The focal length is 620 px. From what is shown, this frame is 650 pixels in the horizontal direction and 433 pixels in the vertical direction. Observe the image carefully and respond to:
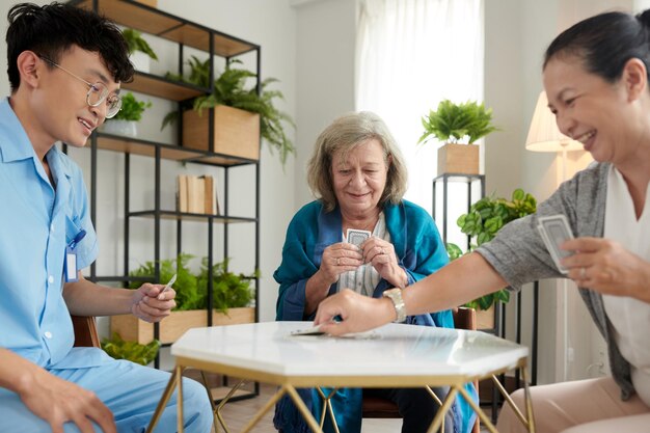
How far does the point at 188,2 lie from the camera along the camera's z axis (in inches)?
175

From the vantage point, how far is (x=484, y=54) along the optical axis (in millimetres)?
4324

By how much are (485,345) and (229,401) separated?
3.14 metres

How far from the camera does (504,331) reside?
157 inches

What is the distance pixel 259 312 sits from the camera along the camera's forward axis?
4551 mm

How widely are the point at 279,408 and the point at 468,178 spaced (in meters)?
2.41

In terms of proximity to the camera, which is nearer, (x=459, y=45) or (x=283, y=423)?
(x=283, y=423)

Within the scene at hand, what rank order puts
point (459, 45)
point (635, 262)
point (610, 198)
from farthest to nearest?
point (459, 45), point (610, 198), point (635, 262)

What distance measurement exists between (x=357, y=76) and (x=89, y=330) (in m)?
3.64

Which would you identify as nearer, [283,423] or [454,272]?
[454,272]

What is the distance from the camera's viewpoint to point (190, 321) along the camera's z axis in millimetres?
3816

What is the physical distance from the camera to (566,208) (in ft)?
4.46

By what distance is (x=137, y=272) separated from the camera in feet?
12.4

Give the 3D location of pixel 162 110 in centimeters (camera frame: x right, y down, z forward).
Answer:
(-111, -73, 422)

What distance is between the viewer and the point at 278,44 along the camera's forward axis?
5219 millimetres

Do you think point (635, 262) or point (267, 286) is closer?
point (635, 262)

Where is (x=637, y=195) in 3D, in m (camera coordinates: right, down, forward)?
(0.63, -0.04, 1.25)

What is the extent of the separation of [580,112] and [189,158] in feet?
10.7

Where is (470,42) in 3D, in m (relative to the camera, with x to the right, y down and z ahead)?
(1.05, -1.25, 4.42)

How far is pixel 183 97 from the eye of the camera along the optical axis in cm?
419

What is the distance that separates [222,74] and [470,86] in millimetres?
1748

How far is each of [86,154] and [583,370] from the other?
326 centimetres

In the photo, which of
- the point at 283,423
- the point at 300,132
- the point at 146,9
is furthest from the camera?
the point at 300,132
